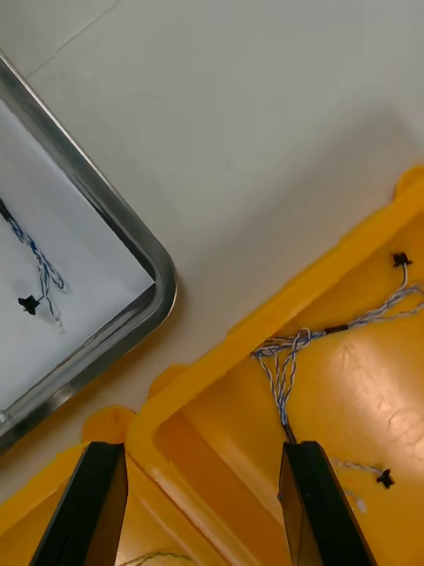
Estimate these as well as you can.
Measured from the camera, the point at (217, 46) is 25.3 cm away.
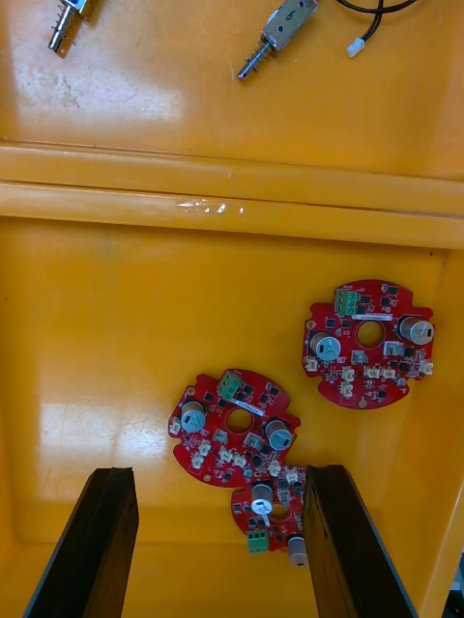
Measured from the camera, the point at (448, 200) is 17.8 cm away.
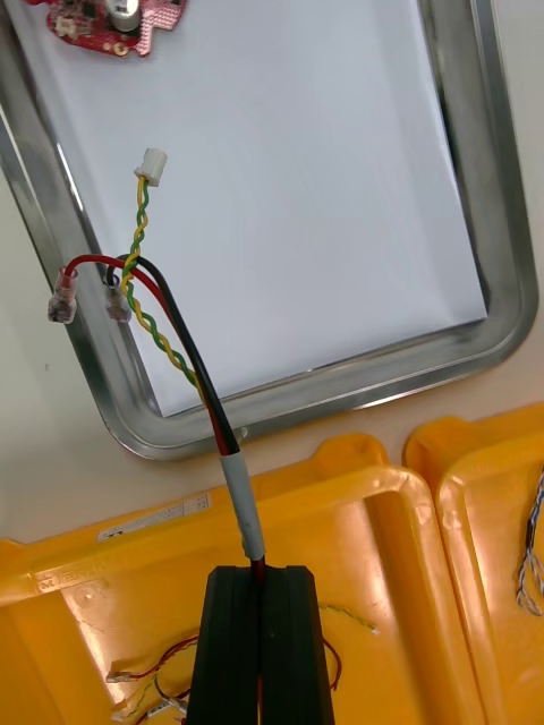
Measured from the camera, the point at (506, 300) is 25.9 cm away.
